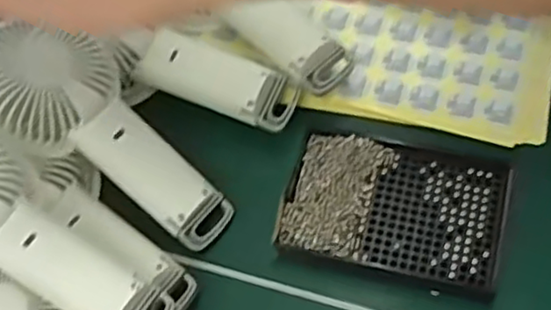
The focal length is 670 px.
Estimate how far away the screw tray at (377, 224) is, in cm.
43.6
